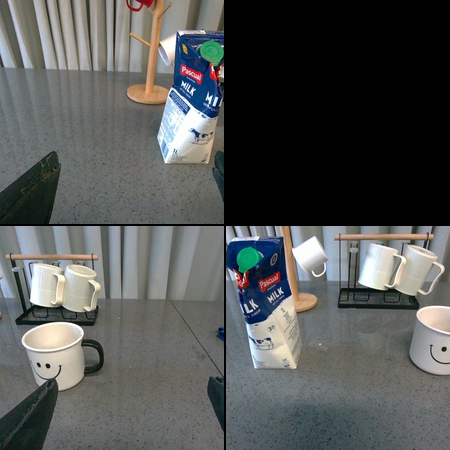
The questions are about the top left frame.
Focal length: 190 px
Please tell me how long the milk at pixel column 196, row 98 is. 19.3 centimetres.
